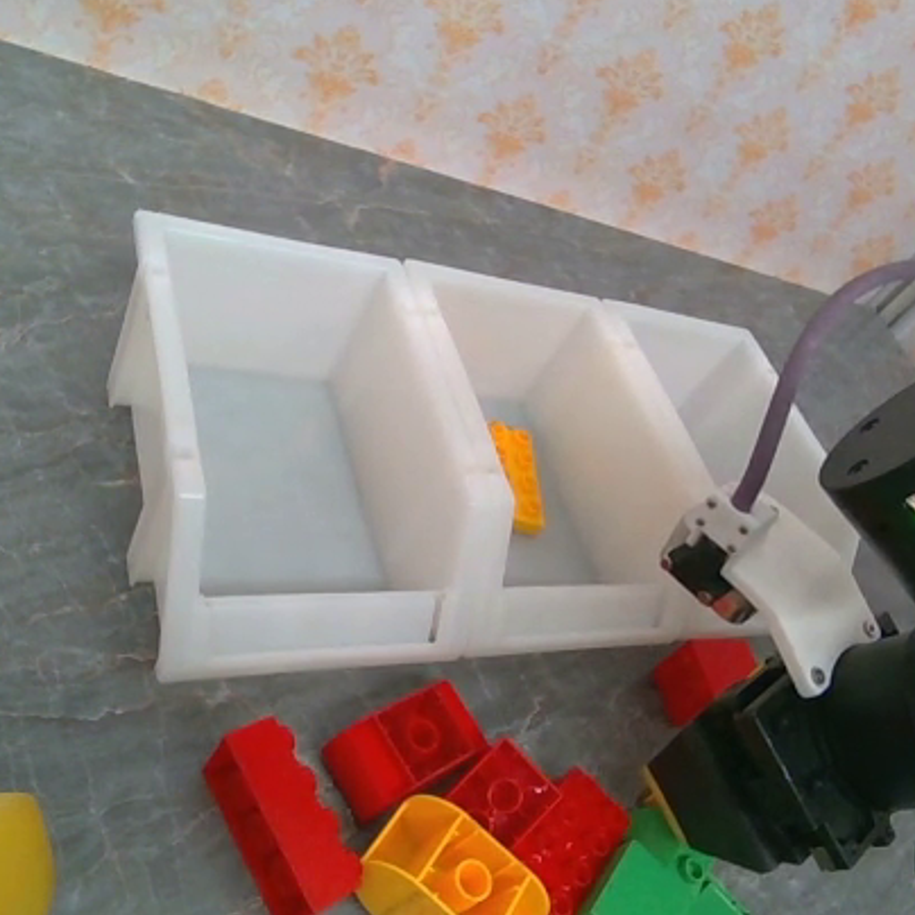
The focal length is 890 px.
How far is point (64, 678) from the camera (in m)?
0.31
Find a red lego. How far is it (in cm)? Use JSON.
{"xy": [263, 787], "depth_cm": 28.9}
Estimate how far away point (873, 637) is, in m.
0.31
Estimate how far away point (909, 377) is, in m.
0.83
